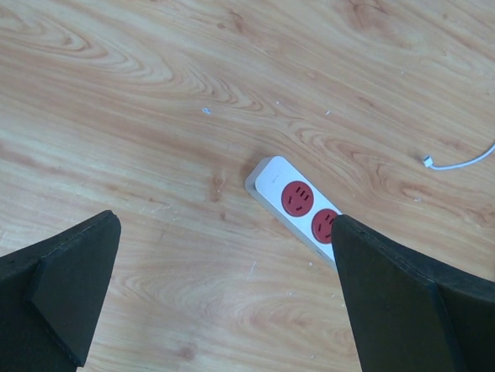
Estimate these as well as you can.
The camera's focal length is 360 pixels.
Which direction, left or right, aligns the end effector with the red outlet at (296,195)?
right
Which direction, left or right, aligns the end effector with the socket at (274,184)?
right
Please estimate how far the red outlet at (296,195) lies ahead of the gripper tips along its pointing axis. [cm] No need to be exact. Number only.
14
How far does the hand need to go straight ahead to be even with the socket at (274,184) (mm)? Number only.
147
